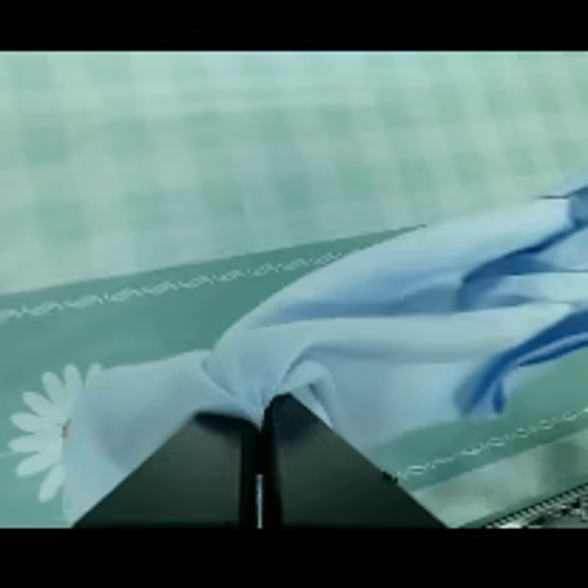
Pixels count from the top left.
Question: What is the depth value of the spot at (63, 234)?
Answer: about 23.5 in

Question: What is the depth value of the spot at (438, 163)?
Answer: about 31.0 in

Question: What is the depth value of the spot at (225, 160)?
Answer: about 26.9 in

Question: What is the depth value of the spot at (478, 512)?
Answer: about 26.8 in

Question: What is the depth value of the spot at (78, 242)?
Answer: about 23.6 in

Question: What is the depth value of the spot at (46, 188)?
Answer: about 23.8 in

